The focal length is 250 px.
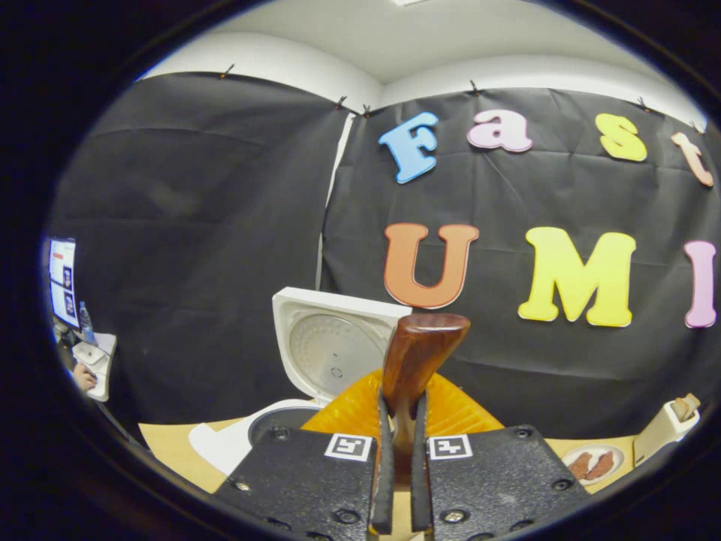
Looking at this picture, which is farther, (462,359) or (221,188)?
(221,188)

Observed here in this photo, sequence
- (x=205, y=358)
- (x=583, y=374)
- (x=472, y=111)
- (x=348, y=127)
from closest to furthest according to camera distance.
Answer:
(x=583, y=374)
(x=472, y=111)
(x=205, y=358)
(x=348, y=127)

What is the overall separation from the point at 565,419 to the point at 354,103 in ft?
6.29

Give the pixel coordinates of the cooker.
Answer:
(267, 428)

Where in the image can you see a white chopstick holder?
(667, 428)

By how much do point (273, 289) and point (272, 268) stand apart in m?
0.09

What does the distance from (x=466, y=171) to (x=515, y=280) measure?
46.3 cm

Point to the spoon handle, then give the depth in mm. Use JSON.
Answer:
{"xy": [414, 360], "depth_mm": 89}

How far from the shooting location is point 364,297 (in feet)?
2.89

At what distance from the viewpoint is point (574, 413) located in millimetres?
362

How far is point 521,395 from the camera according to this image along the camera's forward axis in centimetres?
49.8

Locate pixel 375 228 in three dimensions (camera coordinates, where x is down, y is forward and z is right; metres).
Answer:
(-0.184, 0.913, 0.056)

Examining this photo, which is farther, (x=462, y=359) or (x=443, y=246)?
(x=443, y=246)

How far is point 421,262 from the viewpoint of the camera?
0.78 metres

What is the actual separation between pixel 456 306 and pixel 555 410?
0.51 metres

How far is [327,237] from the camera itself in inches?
40.45

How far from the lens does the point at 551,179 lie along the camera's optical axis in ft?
1.77

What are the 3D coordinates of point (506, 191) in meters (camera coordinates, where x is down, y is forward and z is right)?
(-0.296, 0.638, 0.459)

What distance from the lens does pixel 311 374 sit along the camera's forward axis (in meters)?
0.40

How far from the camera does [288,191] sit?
2.977ft
